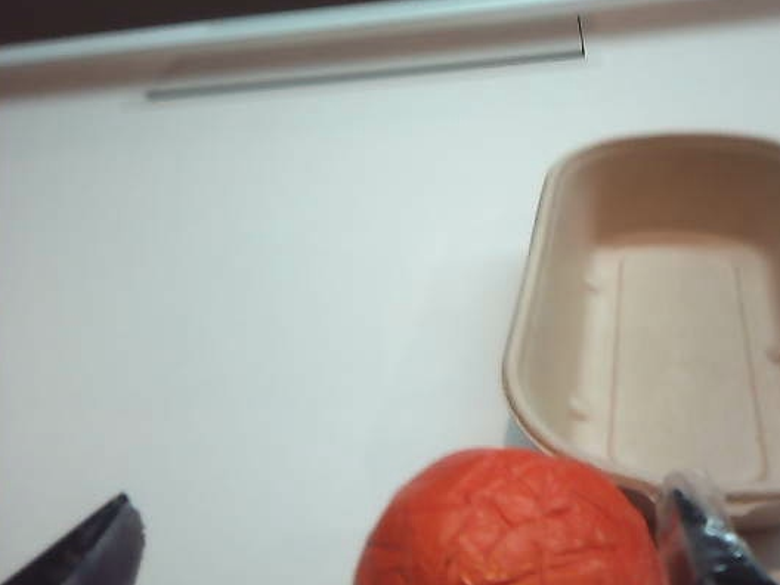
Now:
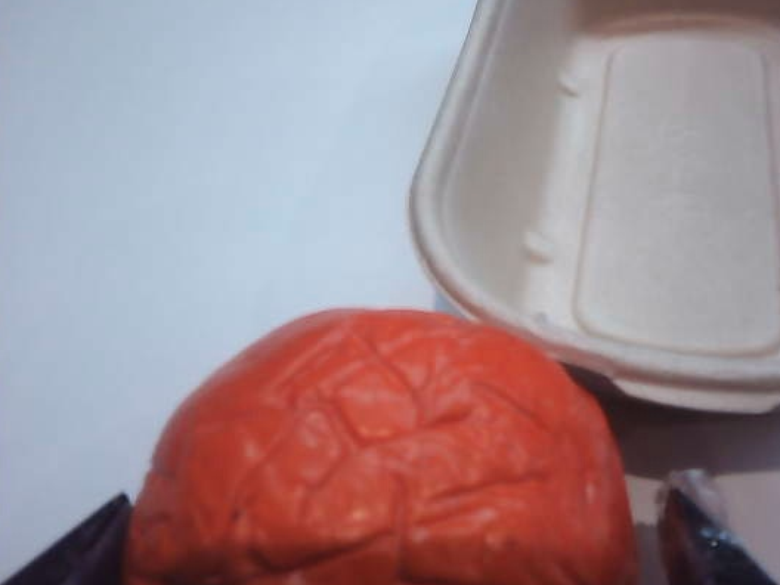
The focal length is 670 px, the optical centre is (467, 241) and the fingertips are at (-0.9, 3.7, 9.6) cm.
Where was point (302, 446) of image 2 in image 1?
[478, 526]
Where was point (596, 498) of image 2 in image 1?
[643, 562]
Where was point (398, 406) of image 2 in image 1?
[529, 504]
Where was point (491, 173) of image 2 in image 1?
[548, 354]
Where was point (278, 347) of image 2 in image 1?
[450, 470]
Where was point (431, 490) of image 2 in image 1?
[554, 551]
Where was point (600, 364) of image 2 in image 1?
[640, 486]
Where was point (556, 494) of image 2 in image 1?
[622, 557]
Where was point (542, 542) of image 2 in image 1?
[617, 583]
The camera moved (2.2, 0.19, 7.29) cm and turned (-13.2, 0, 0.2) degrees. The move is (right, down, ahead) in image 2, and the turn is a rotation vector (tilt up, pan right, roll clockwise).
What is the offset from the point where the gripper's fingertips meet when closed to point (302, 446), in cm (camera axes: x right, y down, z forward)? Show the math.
Match in image 1: (478, 526)
Lens distortion: small
Without the rotation = (478, 526) rotated by (13.2, 0, -0.2) degrees = (478, 357)
Parallax in x = 478 - 302 = 176 px
Pixels from centre = 478 - 467 = 11 px
Depth = (focal length * move right - pixels from centre * move ahead) / parallax = (670 * 2.2 - 11 * 7.29) / 176 = (1474 - 80.19) / 176 = 1393.81 / 176 = 7.9 cm
Right of the camera = (x - centre x) * depth / focal length = (302 - 467) * 7.9 / 670 = -1.9 cm
Down from the camera = (y - centre y) * depth / focal length = (446 - 241) * 7.9 / 670 = 2.4 cm
From the fingertips = (right, down, depth) - fingertips = (-1.9, 2.4, 7.9) - (-0.9, 3.7, 9.6) = (-1.0, -1.3, -1.7) cm
If I closed now, would that point be between the fingertips? no
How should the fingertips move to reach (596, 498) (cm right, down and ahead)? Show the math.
Match in image 1: (643, 562)
Lens distortion: small
Without the rotation = (643, 562) rotated by (13.2, 0, -0.2) degrees = (630, 388)
Parallax in y = 388 - 498 = -110 px
Pixels from centre = 388 - 241 = 147 px
Depth = (focal length * move down - pixels from centre * move ahead) / parallax = (670 * 0.19 - 147 * 7.29) / (-110) = (127.3 - 1071.63) / (-110) = -944.33 / (-110) = 8.6 cm
Right of the camera = (x - centre x) * depth / focal length = (596 - 467) * 8.6 / 670 = 1.7 cm
Down from the camera = (y - centre y) * depth / focal length = (498 - 241) * 8.6 / 670 = 3.3 cm
From the fingertips = (right, down, depth) - fingertips = (1.7, 3.3, 8.6) - (-0.9, 3.7, 9.6) = (2.6, -0.4, -1.0) cm
If I closed now, would that point be between the fingertips? maybe
